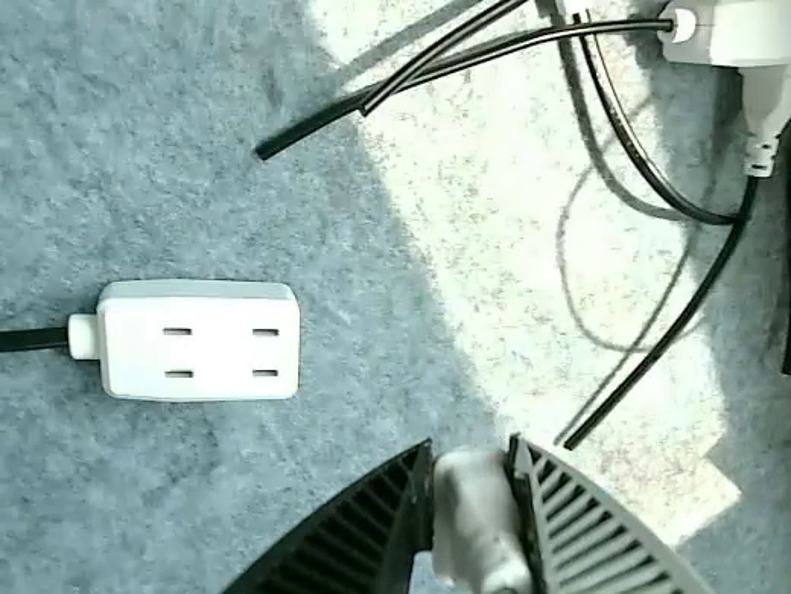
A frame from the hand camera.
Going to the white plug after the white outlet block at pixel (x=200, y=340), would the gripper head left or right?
right

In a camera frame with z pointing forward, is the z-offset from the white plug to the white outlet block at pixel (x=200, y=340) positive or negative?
positive

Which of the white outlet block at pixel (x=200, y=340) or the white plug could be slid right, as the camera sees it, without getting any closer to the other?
the white plug

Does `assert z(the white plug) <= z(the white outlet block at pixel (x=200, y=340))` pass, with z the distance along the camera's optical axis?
yes

